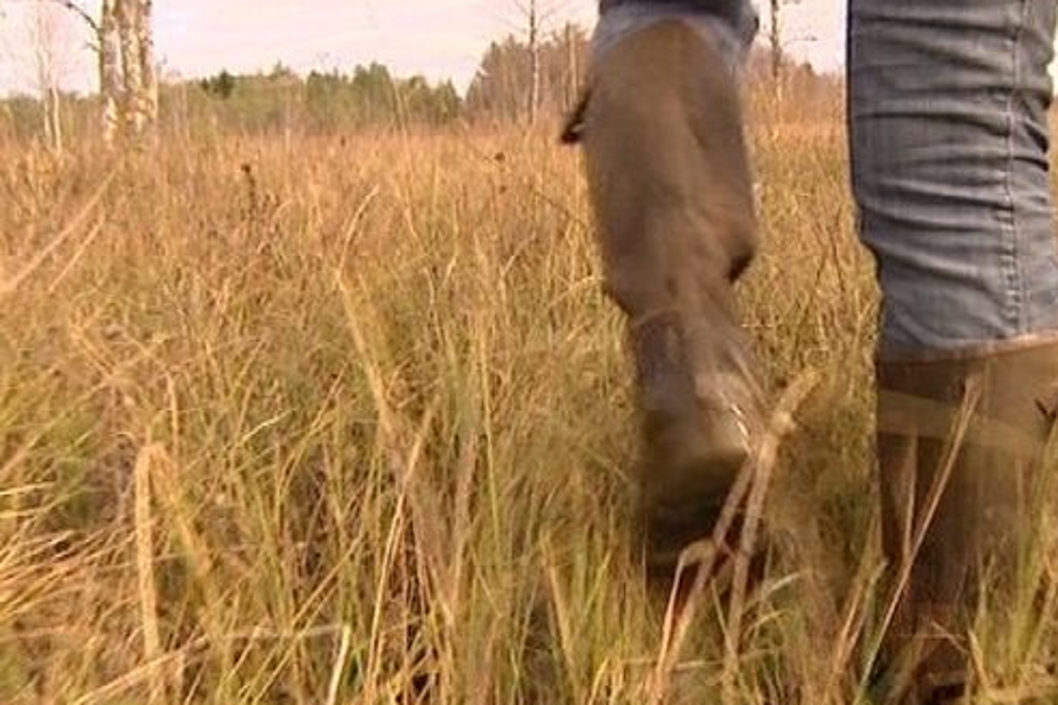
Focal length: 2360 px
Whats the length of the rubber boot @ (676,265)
roughly 39.0 centimeters
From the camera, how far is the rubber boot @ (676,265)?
roughly 166.9 centimeters
